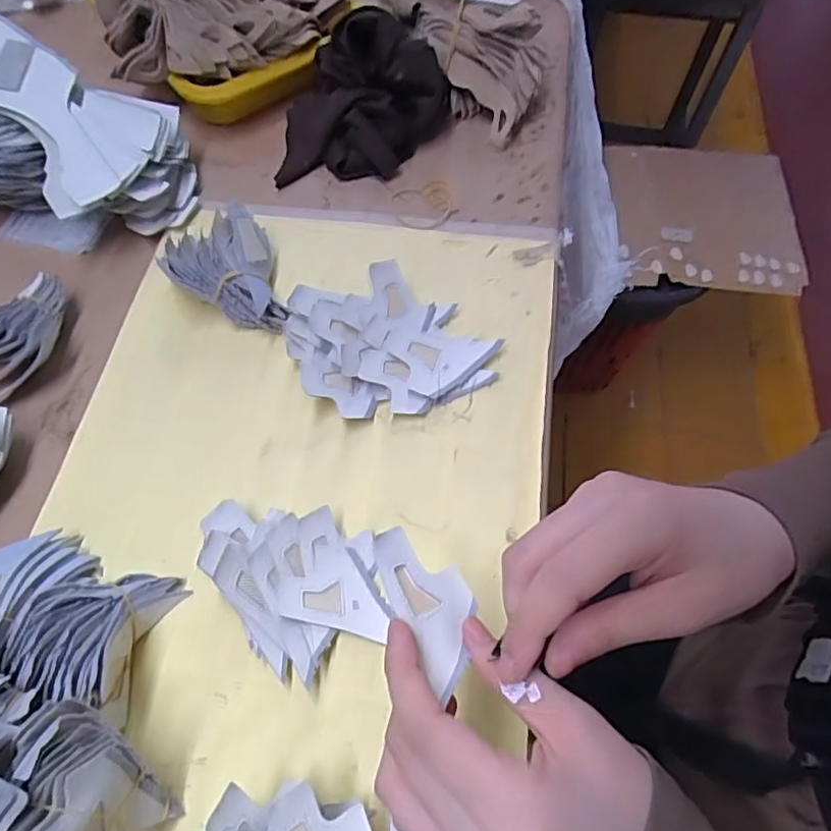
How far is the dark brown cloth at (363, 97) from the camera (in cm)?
50.6
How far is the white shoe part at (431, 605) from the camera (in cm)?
25.0
